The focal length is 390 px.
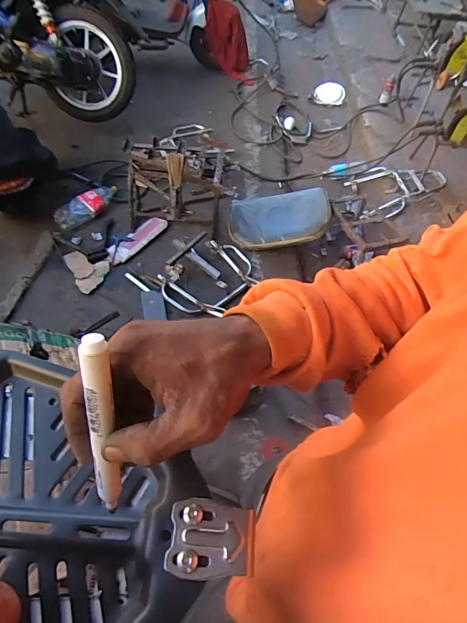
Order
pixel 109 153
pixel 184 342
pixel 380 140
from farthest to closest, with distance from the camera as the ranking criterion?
1. pixel 380 140
2. pixel 109 153
3. pixel 184 342

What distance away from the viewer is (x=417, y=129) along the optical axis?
6.878ft

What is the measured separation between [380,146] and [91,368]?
271.8 centimetres

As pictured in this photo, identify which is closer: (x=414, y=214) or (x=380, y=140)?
(x=414, y=214)

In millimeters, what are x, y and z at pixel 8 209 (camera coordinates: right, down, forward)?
(-949, -429, 1643)

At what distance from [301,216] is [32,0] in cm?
153.3

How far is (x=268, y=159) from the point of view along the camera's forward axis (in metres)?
2.384

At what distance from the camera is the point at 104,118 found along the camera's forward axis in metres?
2.139

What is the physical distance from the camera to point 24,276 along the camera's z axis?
1.543m

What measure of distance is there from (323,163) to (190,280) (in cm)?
141.2

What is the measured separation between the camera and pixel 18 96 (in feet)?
6.622

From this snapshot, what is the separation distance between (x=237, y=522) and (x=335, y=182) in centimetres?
233.3

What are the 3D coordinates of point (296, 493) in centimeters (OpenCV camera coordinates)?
(6.4, 18.3, 39.2)

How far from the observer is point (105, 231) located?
1.787 metres

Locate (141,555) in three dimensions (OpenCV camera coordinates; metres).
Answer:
(-0.060, 0.160, 0.255)

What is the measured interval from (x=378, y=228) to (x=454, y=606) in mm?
2139

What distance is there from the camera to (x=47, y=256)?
1.650 metres

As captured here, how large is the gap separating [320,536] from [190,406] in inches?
6.41

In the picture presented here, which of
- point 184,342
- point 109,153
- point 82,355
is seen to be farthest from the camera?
point 109,153

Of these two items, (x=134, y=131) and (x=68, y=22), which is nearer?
(x=68, y=22)

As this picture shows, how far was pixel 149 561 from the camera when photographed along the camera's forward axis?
0.816 feet

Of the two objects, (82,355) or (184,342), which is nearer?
(82,355)

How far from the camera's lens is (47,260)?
1.643 meters
